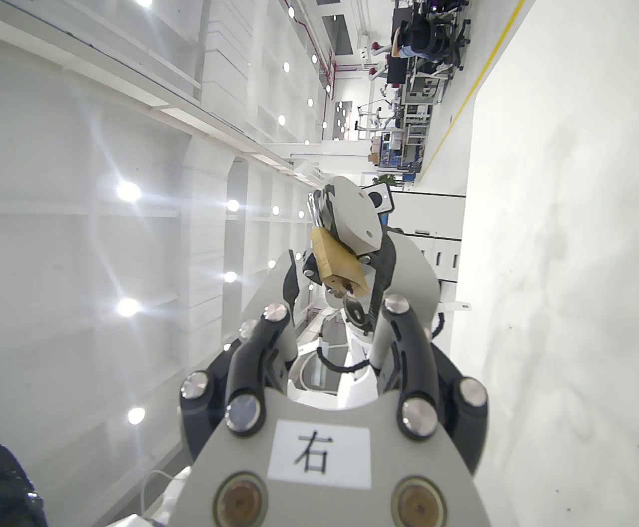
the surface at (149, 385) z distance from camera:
3.57 meters
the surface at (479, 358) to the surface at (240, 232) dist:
5.05 meters
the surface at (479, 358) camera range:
0.40 meters
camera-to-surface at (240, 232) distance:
5.04 meters
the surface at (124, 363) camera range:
3.22 meters
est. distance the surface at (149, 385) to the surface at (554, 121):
4.95 meters
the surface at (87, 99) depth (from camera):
2.32 meters
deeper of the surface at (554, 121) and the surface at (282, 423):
The surface at (554, 121)
